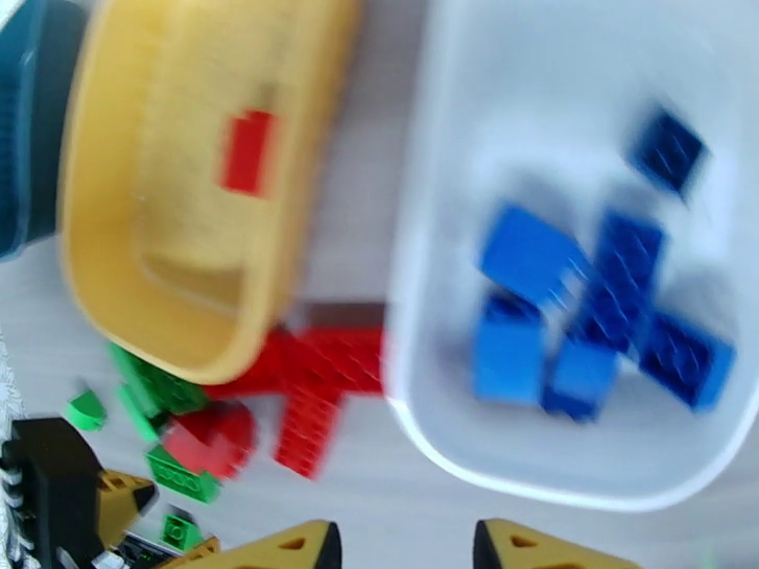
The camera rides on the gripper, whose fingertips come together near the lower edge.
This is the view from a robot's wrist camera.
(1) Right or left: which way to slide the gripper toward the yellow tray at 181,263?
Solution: Left
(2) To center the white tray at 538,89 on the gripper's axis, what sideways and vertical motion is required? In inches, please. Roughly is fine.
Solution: Right 2in and up 4in
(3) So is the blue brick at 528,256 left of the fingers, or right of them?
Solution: Right
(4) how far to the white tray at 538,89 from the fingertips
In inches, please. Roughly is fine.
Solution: 8in
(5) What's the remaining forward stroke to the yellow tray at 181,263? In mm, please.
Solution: 188mm
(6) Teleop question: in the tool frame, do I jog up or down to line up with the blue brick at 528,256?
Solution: Up
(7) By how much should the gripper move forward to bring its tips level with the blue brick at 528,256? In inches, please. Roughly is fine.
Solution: 4in
